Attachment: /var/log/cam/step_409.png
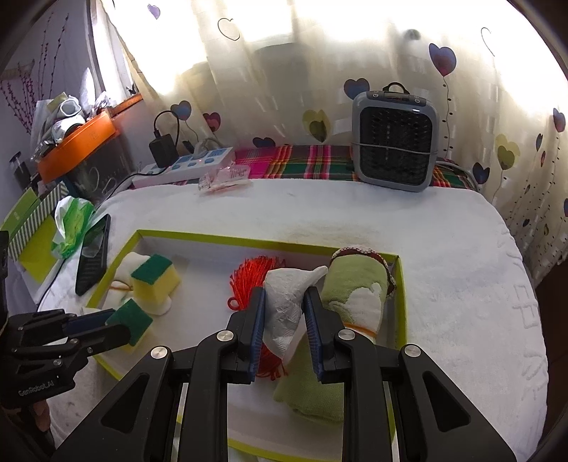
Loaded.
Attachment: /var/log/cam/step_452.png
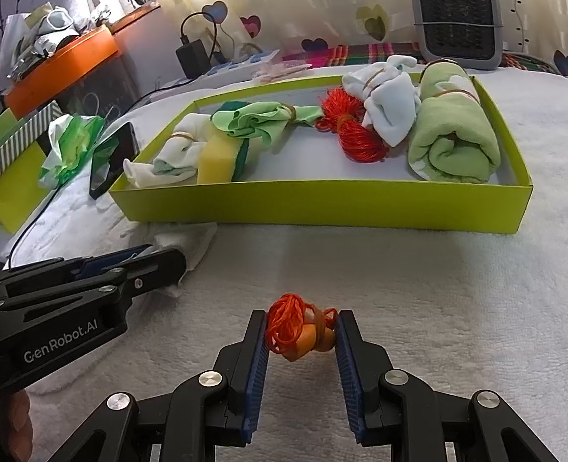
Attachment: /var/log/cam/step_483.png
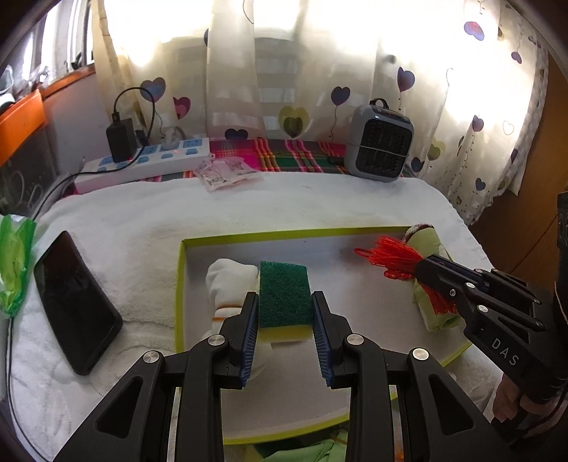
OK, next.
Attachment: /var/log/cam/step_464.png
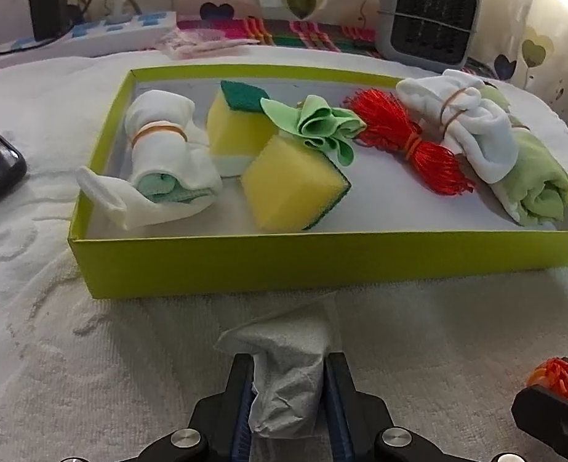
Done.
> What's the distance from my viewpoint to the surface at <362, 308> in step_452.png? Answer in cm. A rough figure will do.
Looking through the camera, the surface at <362, 308> in step_452.png is about 13 cm away.
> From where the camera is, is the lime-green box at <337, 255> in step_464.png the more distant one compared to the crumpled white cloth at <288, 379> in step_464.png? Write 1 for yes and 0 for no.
1
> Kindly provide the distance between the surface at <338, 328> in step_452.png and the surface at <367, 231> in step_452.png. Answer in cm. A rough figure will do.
Straight-line distance, the surface at <338, 328> in step_452.png to the surface at <367, 231> in step_452.png: 7 cm.
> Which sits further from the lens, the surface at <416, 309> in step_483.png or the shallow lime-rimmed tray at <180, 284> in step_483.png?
Measured from the camera, the farther of the shallow lime-rimmed tray at <180, 284> in step_483.png and the surface at <416, 309> in step_483.png is the surface at <416, 309> in step_483.png.
